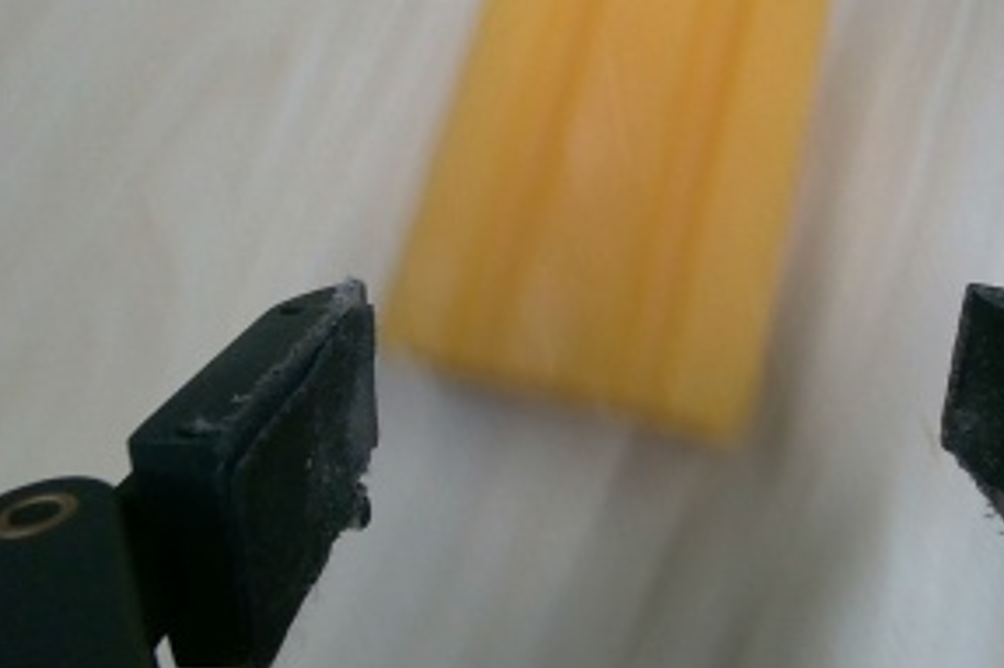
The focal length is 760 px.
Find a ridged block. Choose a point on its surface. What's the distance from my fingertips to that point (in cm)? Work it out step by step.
Where the fingertips would meet: at (659, 330), depth ~ 11.4 cm
Ridged block: at (617, 159), depth ~ 14.6 cm
Forward = object depth - fingertip depth = 14.6 - 11.4 = 3.2 cm
Right of the fingertips ~ -0.5 cm
Down from the fingertips ~ -3.1 cm
Total distance = sqrt(forward**2 + right**2 + down**2) = sqrt(3.2**2 + (-0.5)**2 + (-3.1)**2) = 4.5 cm
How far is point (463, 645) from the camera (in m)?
0.154
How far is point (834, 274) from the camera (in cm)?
16.7
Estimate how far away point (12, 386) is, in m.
0.185
